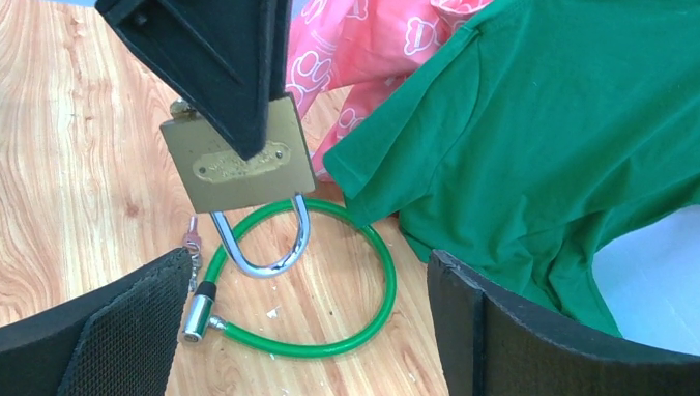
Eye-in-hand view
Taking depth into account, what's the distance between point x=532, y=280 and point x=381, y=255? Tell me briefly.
Roughly 24.8 cm.

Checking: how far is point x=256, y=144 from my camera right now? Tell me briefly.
Maybe 20.1 cm.

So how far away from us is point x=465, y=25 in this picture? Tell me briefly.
Close to 33.7 cm.

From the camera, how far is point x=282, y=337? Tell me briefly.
Looks like 42.3 cm.

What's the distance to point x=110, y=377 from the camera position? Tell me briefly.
Close to 9.1 cm.

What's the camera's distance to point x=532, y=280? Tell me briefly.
63.6 cm or so.

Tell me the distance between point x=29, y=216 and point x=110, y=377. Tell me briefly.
~37.7 cm

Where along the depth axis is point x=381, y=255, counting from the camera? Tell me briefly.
Estimated at 53.1 cm.

